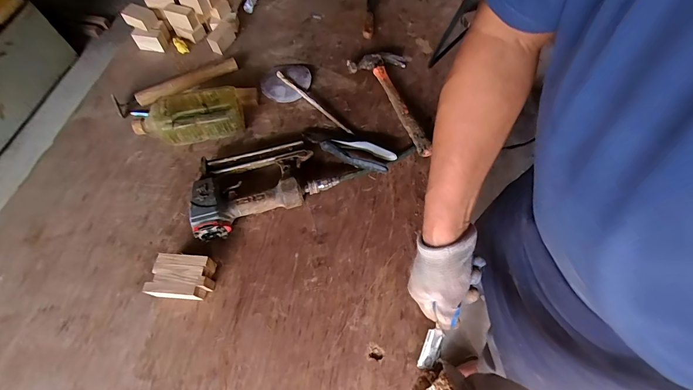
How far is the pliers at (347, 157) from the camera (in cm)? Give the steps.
Edge pixels: (303, 132), (390, 161)
True span across the line of sight ≈ 18.2 cm
Span in the image = √((390 - 303)² + (161 - 132)²) = 92 px
Focal length ≈ 330 px
Depth = focal length × true span / span in the image = 330 × 18.2 / 92 = 65.3 cm
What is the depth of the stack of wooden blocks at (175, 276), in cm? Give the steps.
Edge pixels: (144, 283), (214, 288)
True span across the line of sight ≈ 11.5 cm
Span in the image = √((214 - 144)² + (288 - 283)²) = 70 px
Depth = focal length × true span / span in the image = 330 × 11.5 / 70 = 54.2 cm
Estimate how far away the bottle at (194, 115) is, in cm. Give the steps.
Edge pixels: (131, 124), (256, 104)
True span across the line of sight ≈ 26.0 cm
Span in the image = √((256 - 131)² + (124 - 104)²) = 127 px
Depth = focal length × true span / span in the image = 330 × 26.0 / 127 = 67.6 cm
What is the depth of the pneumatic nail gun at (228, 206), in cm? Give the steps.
Edge pixels: (188, 208), (305, 186)
True span across the line of sight ≈ 22.4 cm
Span in the image = √((305 - 188)² + (208 - 186)²) = 119 px
Depth = focal length × true span / span in the image = 330 × 22.4 / 119 = 62.1 cm
